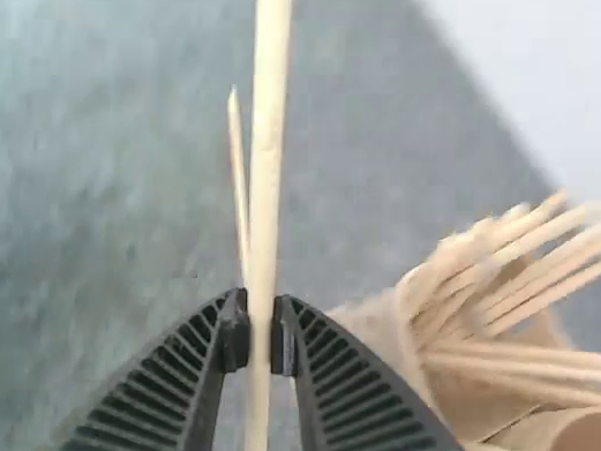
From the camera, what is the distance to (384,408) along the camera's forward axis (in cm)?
9.2

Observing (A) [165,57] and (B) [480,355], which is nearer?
(B) [480,355]

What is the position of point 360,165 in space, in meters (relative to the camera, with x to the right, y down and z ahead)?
(0.046, -0.046, 0.402)

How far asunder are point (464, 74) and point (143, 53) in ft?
0.906

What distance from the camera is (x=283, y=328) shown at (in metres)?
0.119

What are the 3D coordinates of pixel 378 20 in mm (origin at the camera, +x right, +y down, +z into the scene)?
(68, -178, 450)

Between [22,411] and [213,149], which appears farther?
[213,149]

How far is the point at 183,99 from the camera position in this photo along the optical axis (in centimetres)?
36.7

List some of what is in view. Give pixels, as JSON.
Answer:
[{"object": "wooden chopstick", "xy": [269, 119]}, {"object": "beige basket", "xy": [497, 408]}]

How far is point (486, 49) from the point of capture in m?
0.455

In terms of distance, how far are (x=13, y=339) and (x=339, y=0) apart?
0.353m

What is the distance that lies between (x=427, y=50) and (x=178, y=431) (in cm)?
43.9

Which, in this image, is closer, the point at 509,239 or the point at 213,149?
the point at 509,239

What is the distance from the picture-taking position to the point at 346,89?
0.418 meters

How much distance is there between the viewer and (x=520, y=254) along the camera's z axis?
8.45 inches

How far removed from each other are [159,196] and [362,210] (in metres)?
0.148

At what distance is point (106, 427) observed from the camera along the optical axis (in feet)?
0.274

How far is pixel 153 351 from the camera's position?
103mm
